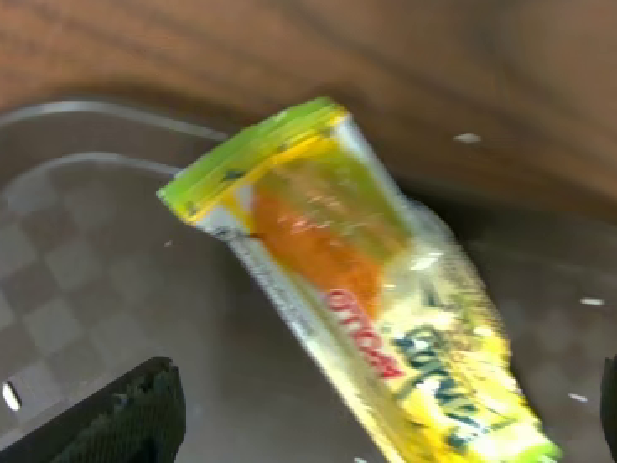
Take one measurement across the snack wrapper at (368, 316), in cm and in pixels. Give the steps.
Real span ≈ 5.4 cm
Endpoints: (316, 361), (455, 243)
Apparent span = sqrt((455 - 316)^2 + (361 - 243)^2) = 182 px
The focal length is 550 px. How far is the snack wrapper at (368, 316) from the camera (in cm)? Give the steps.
Depth = focal length * real span / apparent span = 550 * 5.4 / 182 = 16.3 cm
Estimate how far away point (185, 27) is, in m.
0.18
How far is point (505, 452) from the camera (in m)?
0.16
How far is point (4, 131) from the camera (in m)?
0.15
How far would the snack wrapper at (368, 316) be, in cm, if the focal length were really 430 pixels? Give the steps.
Depth = focal length * real span / apparent span = 430 * 5.4 / 182 = 12.8 cm
